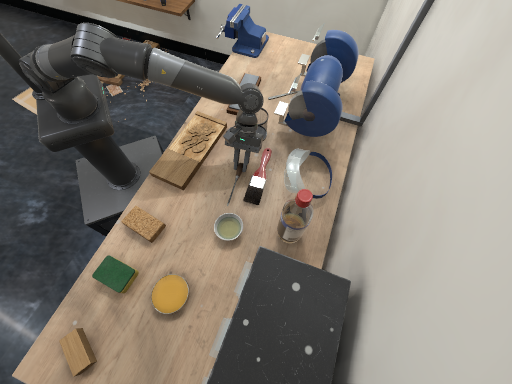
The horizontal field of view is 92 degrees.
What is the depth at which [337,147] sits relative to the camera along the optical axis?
2.942 ft

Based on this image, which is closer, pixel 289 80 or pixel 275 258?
pixel 275 258

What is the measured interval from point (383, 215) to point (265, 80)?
82.6cm

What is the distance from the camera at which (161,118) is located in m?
2.096

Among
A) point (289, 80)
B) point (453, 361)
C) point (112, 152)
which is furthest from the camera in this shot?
point (112, 152)

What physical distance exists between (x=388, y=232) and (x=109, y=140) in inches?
49.86

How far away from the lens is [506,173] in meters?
0.202

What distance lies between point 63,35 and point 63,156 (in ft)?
5.290

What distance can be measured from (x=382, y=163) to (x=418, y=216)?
248 millimetres

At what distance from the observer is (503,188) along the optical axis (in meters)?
0.200

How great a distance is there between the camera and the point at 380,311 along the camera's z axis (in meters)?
0.325

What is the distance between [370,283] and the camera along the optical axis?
38.5cm

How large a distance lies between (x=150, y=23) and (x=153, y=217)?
2431 millimetres

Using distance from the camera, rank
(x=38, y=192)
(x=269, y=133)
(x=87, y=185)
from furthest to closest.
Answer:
1. (x=38, y=192)
2. (x=87, y=185)
3. (x=269, y=133)

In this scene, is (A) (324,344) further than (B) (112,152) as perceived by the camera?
No

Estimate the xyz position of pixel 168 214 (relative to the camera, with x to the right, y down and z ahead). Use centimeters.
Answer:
(-27.0, 7.0, 76.6)

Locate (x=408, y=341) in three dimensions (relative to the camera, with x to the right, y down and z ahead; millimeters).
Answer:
(154, 151, 250)

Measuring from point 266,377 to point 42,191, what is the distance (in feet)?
6.915

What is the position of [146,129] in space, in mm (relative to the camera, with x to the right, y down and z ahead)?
(-901, -514, 2038)

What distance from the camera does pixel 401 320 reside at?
0.273 m

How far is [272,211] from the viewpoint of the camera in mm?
777

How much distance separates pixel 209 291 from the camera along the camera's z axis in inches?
26.28
